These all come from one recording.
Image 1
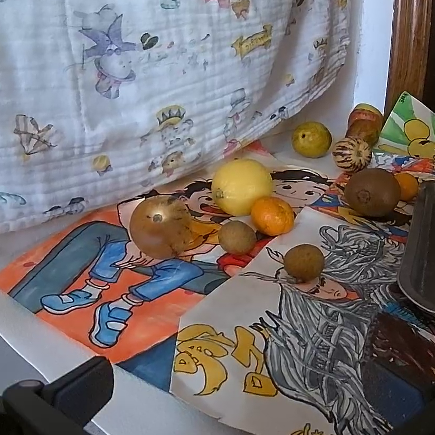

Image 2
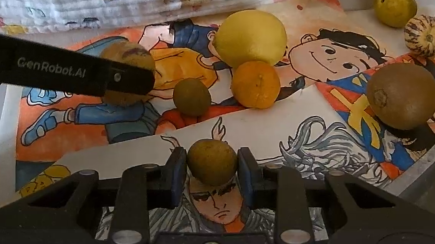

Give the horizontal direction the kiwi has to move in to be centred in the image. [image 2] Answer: left
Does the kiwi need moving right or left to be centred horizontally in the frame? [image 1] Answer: left
